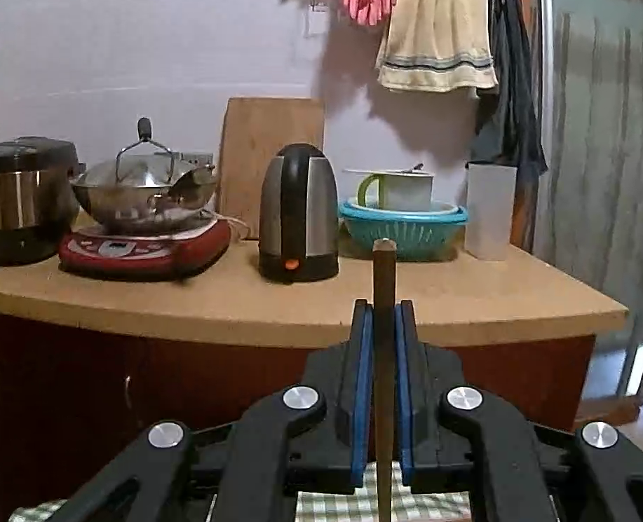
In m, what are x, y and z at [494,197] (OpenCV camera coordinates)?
(0.382, -0.138, 0.896)

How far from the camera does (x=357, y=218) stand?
0.877m

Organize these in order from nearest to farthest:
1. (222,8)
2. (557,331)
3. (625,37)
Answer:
(557,331) → (222,8) → (625,37)

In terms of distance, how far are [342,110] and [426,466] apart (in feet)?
3.588

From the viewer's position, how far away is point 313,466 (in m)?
0.071

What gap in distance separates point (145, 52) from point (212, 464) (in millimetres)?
1231

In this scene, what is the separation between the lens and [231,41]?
1030 mm

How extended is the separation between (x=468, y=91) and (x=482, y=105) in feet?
0.200

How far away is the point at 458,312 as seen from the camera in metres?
0.627

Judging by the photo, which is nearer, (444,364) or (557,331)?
(444,364)

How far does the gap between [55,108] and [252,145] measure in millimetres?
656

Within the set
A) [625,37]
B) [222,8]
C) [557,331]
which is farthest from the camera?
[625,37]

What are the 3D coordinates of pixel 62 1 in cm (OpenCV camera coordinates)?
(-84.6, -75.3, 98.4)

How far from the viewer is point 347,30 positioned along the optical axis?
1.021 metres

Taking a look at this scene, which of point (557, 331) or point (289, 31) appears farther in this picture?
point (289, 31)

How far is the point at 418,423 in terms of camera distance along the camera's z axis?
8.0 cm

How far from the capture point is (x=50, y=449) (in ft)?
2.243

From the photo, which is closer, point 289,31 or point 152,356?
point 152,356

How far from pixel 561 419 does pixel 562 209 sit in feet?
3.220

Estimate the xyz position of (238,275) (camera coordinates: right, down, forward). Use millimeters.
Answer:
(-153, 27, 785)

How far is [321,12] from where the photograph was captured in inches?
39.75

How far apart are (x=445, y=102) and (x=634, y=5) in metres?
1.097

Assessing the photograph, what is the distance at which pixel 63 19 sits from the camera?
3.280 ft
